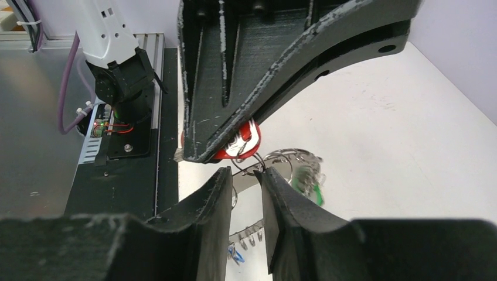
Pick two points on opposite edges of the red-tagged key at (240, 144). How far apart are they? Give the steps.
Real span ≈ 1.2 cm
Endpoints: (234, 138), (251, 155)
Span in pixels = sqrt((251 - 234)^2 + (155 - 138)^2) = 24 px
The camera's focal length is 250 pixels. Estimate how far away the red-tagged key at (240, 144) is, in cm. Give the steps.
Depth = focal length * real span / span in pixels = 250 * 1.2 / 24 = 12.5 cm
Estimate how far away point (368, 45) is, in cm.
11.2
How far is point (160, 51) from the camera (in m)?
0.65
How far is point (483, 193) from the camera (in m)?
0.46
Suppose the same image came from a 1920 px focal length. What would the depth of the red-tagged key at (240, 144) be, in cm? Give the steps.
Depth = focal length * real span / span in pixels = 1920 * 1.2 / 24 = 96.0 cm
